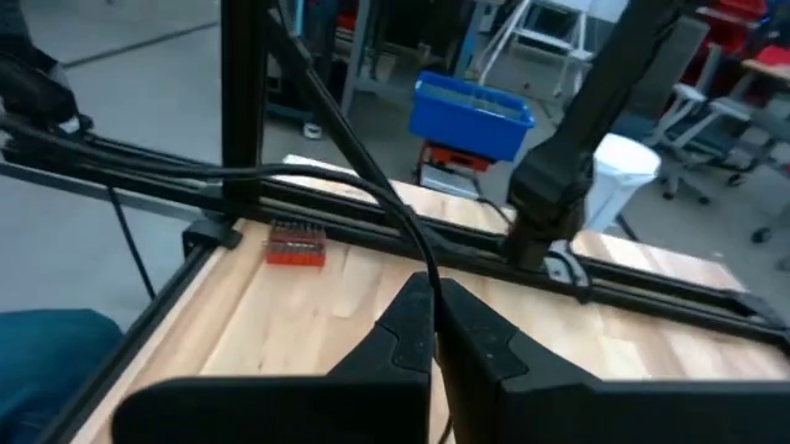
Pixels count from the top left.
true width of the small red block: 6.3 centimetres.
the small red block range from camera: 44.5 centimetres.
